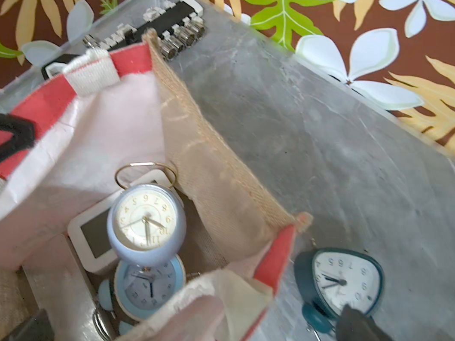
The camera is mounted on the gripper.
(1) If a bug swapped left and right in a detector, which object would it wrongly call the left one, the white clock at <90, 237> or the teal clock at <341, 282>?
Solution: the teal clock
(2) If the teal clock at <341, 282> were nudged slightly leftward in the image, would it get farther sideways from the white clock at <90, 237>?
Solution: no
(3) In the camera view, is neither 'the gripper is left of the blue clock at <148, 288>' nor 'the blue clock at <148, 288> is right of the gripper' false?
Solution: no
